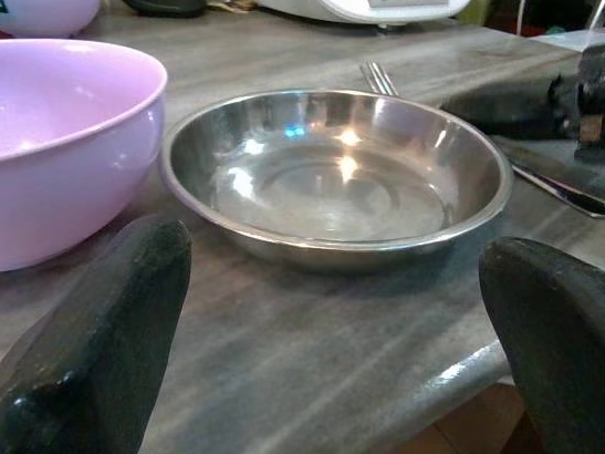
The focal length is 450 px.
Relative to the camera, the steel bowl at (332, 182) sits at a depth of 24 centimetres.
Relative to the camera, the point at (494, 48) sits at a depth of 52 centimetres.
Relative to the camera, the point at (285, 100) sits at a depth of 26 centimetres.
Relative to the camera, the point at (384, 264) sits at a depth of 17 centimetres.
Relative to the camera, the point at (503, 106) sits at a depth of 27 centimetres.
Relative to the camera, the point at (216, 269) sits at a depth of 19 centimetres.
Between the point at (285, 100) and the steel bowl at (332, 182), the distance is 6 centimetres.
